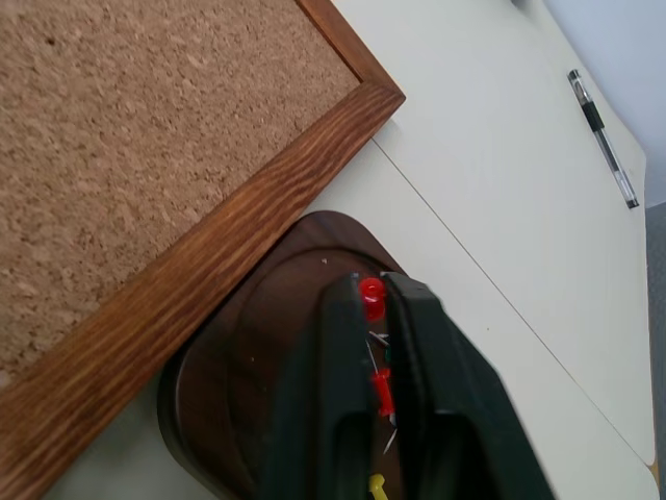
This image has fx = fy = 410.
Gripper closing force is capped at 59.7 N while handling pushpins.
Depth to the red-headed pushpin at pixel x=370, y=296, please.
approx. 0.095 m
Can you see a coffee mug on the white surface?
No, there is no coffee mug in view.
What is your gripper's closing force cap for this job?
59.7 N
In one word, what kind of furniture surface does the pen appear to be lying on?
Table
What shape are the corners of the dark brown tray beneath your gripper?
The tray's corners are rounded.
